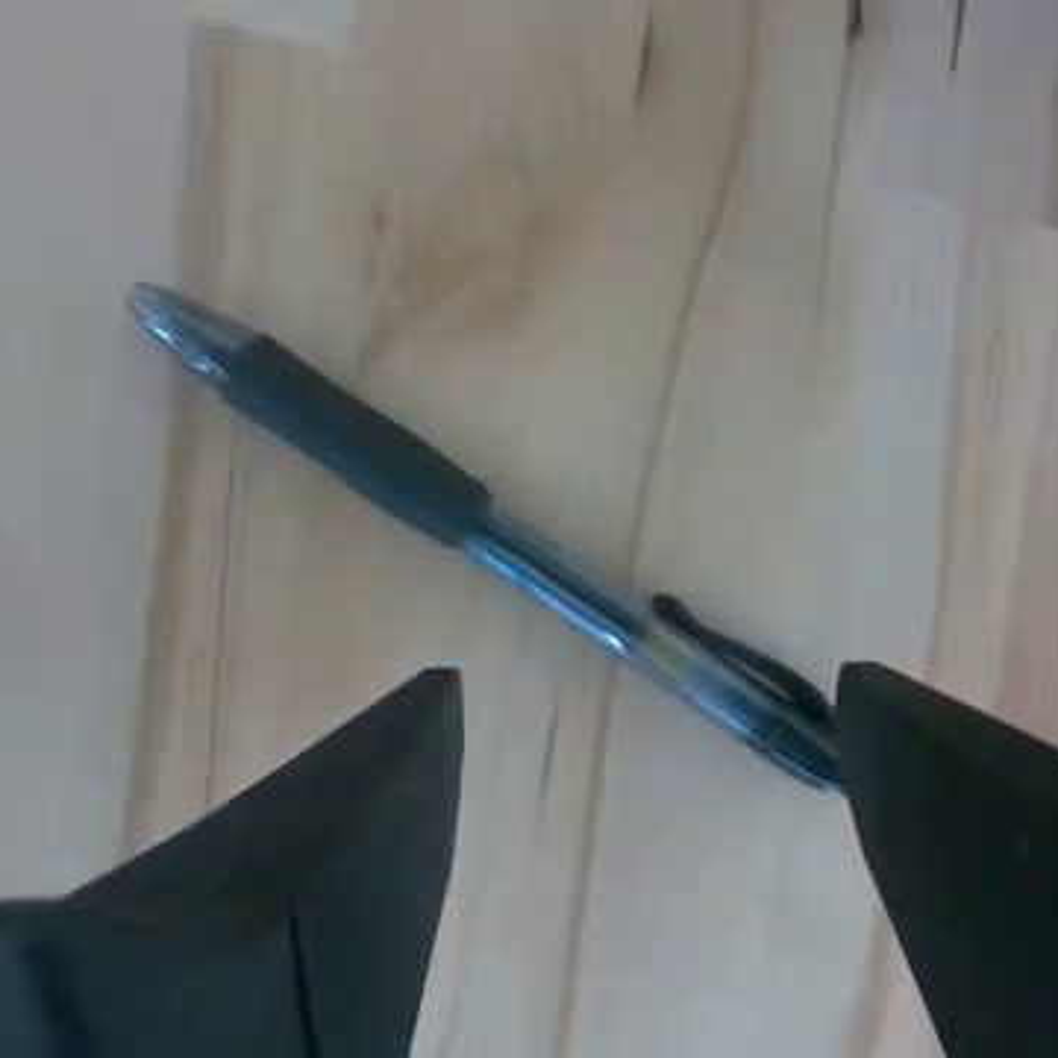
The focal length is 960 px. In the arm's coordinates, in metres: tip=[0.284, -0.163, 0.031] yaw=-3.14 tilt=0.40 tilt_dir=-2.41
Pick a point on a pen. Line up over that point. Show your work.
Pen: at (480, 533)
Going straight down, the gripper lands at: (539, 622)
Gap right in the image ≈ -0.011 m
Gap up in the image ≈ 0.015 m
Image right, in the arm's axes = (cos(yaw), sin(yaw)) = (cos(-3.14), sin(-3.14)) = (-1.000, -0.002)
Image up, in the arm's axes = (-sin(yaw), cos(yaw)) = (0.002, -1.000)
Move = gap right * image right + gap up * image up = -0.011 * (-1.000, -0.002) + 0.015 * (0.002, -1.000) = (0.011, -0.015) m
Goal = tip + move = (0.284, -0.163) + (0.011, -0.015) = (0.295, -0.178) m
Distance to move = sqrt(0.011^2 + (-0.015)^2) = 0.019 m
Lined up to begin with (within 0.02 m)? 0.019 < 0.02, so yes
